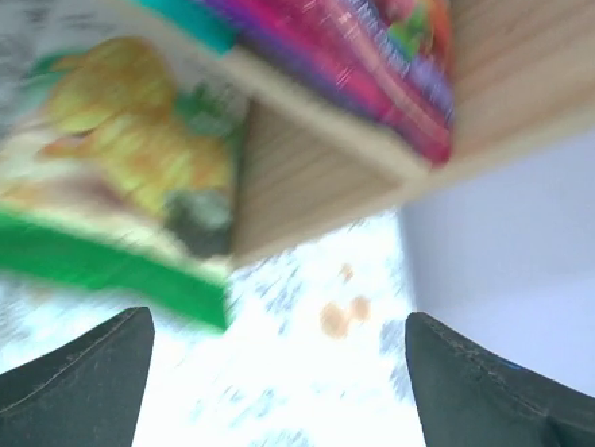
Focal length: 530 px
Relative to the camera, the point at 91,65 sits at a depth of 30.3cm.
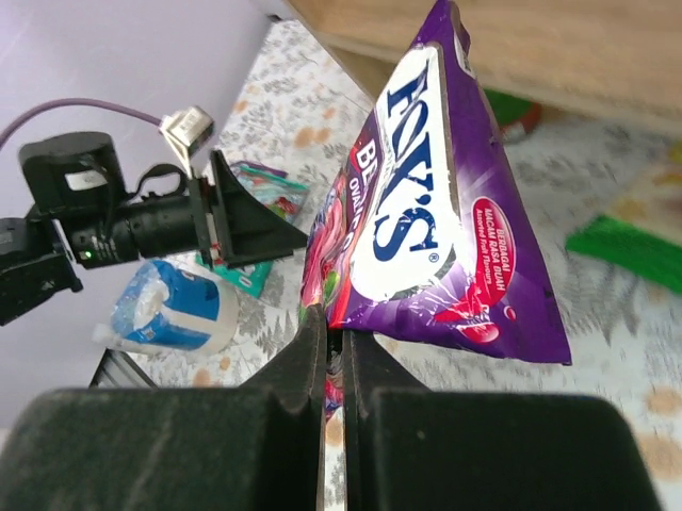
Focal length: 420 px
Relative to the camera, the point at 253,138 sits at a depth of 74.2cm.
